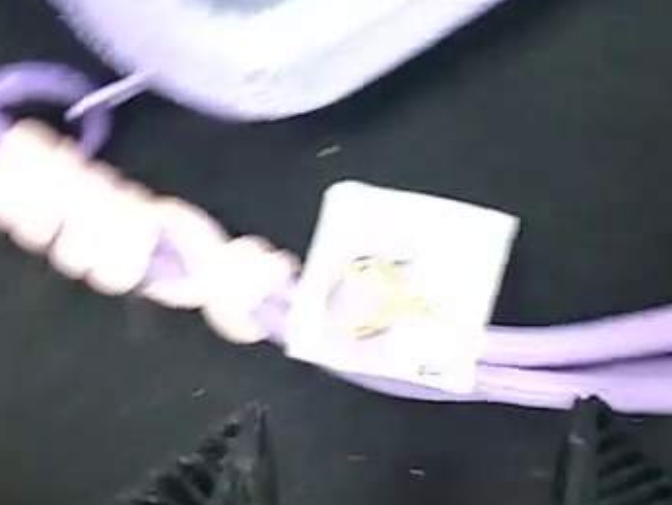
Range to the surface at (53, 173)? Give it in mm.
131 mm
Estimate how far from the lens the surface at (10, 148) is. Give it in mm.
131 mm
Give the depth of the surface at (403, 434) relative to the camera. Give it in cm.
16.0 cm
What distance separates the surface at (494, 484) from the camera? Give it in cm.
16.3 cm
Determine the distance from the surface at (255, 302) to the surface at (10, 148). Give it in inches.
1.7 in
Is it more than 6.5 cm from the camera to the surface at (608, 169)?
Yes
